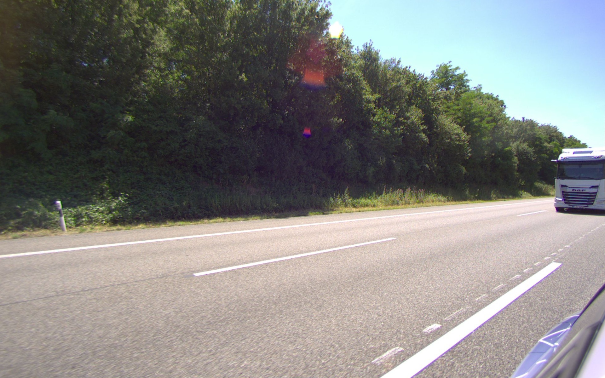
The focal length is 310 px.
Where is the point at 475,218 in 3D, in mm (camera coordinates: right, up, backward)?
(8123, -1448, -14394)

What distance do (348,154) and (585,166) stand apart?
15.2 metres

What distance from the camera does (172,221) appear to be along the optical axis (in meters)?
12.3

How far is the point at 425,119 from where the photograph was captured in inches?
1333

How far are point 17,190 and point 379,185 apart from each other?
23.9 metres

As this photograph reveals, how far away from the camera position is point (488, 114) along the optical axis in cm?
4750

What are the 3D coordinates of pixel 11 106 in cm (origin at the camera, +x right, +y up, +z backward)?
(-1125, 297, -1228)

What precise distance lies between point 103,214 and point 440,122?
34.7m

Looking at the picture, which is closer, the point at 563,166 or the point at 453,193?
the point at 563,166

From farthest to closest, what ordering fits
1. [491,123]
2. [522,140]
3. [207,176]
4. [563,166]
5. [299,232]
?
1. [522,140]
2. [491,123]
3. [563,166]
4. [207,176]
5. [299,232]

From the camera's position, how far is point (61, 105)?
14669 millimetres

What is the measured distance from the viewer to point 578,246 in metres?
7.82

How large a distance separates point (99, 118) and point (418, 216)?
1597 cm

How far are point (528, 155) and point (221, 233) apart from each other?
207 ft

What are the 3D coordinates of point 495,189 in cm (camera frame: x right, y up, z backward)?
(2493, -51, -3954)

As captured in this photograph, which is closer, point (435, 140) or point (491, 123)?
point (435, 140)

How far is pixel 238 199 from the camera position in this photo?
16.0 meters

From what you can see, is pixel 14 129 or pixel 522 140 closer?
pixel 14 129

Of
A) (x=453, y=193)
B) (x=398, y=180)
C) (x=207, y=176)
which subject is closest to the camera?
(x=207, y=176)

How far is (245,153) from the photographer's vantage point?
18235 mm

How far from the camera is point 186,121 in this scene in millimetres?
17562

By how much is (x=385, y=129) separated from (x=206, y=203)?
18.8m

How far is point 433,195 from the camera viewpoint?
29470 mm
